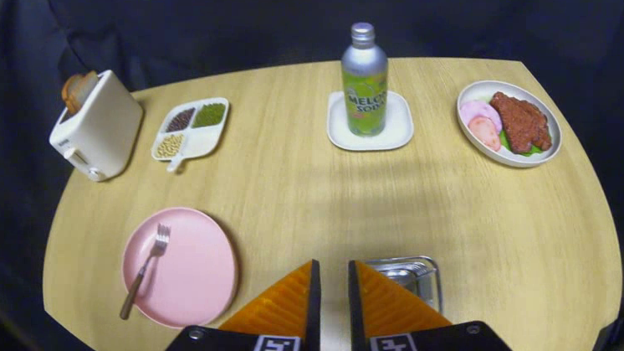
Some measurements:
1. Does a leftward nudge carry the white toaster away from the centre or toward the centre of the image?
away from the centre
2. Panning which way, left or right, would be a mistake if you want the white toaster centred in the shot?
right
3. After a pan to centre the pink plate seen at (186, 292) that goes twice as far as needed, on which side of centre does the pink plate seen at (186, 292) end up, left or right?
right
